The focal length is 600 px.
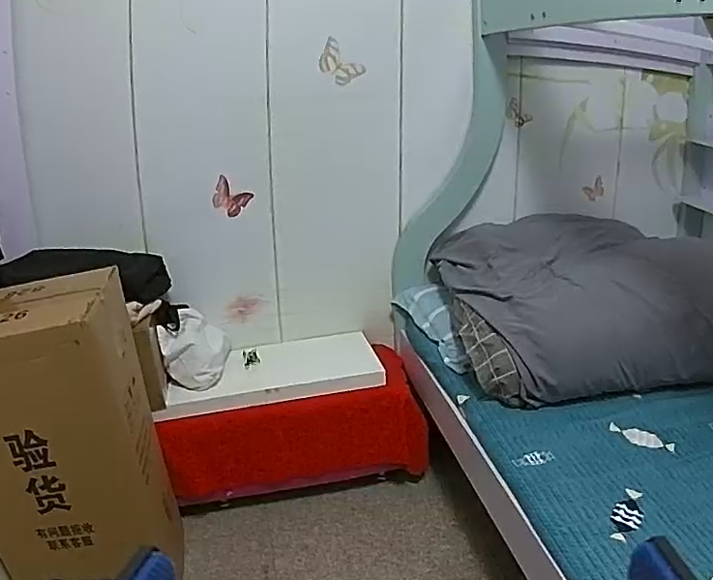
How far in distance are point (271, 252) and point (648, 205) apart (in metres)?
1.382

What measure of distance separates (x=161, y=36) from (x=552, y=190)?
4.435ft

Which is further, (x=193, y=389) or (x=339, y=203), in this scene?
(x=339, y=203)

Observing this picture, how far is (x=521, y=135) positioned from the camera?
6.139 feet

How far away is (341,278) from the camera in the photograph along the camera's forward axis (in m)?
1.917

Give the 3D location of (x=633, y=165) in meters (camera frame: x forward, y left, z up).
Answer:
(1.976, -0.990, 0.485)

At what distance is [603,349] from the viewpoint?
1.353 metres

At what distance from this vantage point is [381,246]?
6.265ft

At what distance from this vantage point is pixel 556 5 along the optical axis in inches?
48.96

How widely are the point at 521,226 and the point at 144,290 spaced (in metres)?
1.148

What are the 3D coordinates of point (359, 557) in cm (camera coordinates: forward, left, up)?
(150.7, -0.1, -72.4)

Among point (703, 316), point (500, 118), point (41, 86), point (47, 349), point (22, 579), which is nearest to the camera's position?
point (47, 349)

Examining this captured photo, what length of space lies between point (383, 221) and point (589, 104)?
0.827m

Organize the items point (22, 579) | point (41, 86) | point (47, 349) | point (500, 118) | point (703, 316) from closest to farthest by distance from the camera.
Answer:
1. point (47, 349)
2. point (22, 579)
3. point (703, 316)
4. point (41, 86)
5. point (500, 118)

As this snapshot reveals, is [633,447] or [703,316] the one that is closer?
[633,447]

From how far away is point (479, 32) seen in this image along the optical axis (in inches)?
67.31

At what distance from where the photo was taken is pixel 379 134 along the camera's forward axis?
1.790m

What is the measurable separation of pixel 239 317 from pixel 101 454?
2.575ft

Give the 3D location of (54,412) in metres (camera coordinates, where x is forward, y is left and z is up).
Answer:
(1.102, 0.630, -0.229)

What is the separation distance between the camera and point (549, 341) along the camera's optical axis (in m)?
1.352

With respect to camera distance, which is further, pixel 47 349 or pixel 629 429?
pixel 629 429

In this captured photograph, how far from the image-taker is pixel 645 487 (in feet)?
3.539

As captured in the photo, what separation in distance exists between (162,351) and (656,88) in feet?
6.187
